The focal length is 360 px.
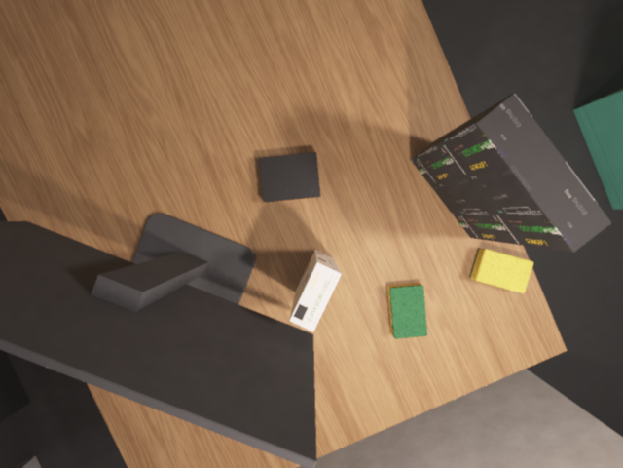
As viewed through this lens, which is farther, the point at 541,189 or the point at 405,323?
the point at 405,323

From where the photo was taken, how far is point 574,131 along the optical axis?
4.666 feet

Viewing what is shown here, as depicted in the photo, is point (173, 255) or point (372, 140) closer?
point (173, 255)

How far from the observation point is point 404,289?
67.6 centimetres

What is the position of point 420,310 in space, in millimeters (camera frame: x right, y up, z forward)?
(204, -144, 678)

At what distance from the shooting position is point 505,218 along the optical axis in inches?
20.23

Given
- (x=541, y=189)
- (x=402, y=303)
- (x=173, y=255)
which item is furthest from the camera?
(x=402, y=303)

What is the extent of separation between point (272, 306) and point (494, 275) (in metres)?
0.422

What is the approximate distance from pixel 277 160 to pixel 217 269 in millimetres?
236

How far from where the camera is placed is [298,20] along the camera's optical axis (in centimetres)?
67.6

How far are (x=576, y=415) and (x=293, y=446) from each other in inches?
30.18

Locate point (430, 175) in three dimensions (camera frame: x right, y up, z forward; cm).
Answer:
(21.6, 10.5, 65.3)

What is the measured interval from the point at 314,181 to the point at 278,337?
290 mm

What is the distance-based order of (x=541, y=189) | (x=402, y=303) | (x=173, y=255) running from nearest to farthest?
(x=541, y=189) → (x=173, y=255) → (x=402, y=303)

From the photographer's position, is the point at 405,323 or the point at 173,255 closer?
the point at 173,255

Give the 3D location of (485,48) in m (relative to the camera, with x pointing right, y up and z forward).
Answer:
(0.678, 0.723, 1.405)

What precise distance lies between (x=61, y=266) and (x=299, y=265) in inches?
14.95

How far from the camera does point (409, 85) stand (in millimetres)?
682

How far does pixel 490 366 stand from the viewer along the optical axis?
0.710 meters

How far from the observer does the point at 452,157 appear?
527 millimetres

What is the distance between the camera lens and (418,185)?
0.692m

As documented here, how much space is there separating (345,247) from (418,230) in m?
0.145

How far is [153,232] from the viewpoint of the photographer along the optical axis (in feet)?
2.249
